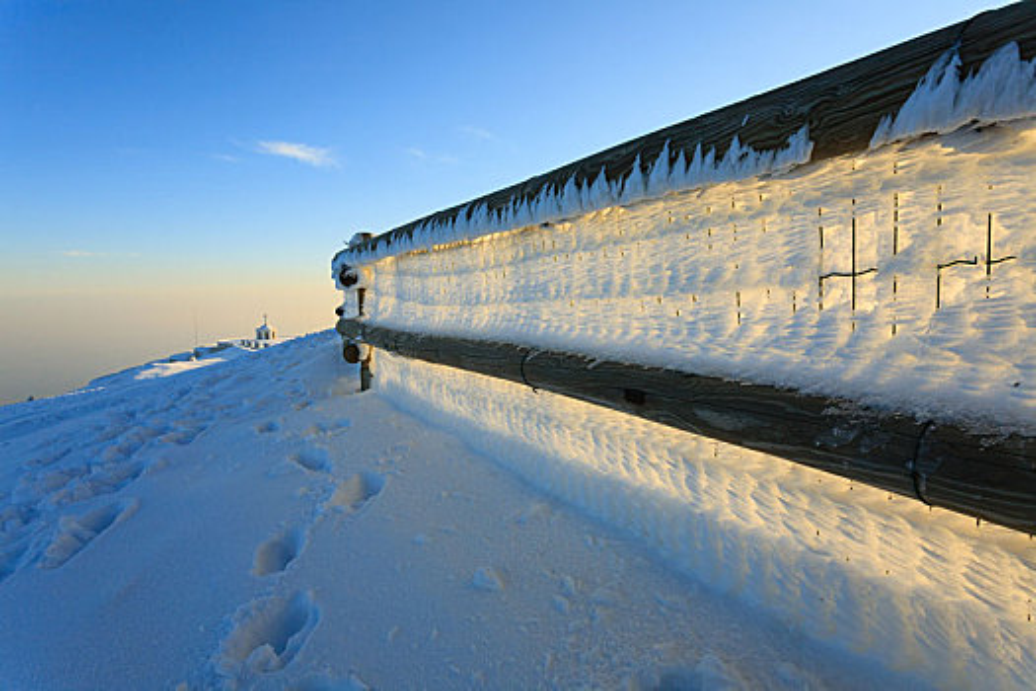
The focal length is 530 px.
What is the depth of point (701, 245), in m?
1.40
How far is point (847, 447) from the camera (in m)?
1.02
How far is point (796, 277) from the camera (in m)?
1.21
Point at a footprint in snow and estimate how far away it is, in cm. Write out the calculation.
Location: (267, 634)
Opposite edges: (220, 670), (312, 601)
Apparent size = sqrt((312 - 220)^2 + (670 - 601)^2) = 115 px
Actual size: about 30.0 cm
Distance from the camera = focal length * actual size / apparent size = 530 * 30.0 / 115 = 138.3 cm
